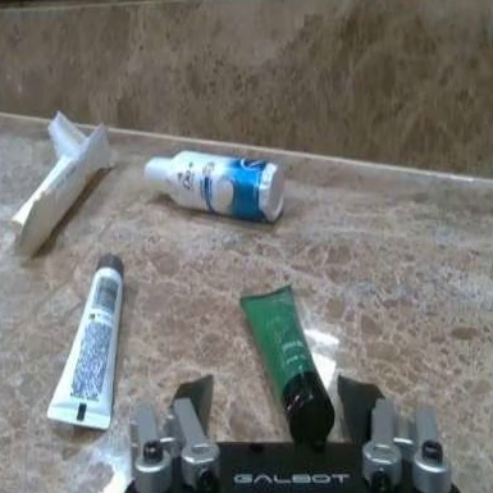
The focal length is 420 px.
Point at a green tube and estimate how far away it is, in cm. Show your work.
Position in the image: (286, 352)
Endpoints: (269, 375), (313, 360)
Size in the image = sqrt((313 - 269)**2 + (375 - 360)**2) = 46 px
Physical size ~ 2.6 cm
Distance = focal length * physical size / size in the image = 420 * 2.6 / 46 = 23.7 cm
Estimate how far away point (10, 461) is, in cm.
23.0
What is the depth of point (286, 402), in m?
0.215
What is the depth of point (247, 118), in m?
0.470
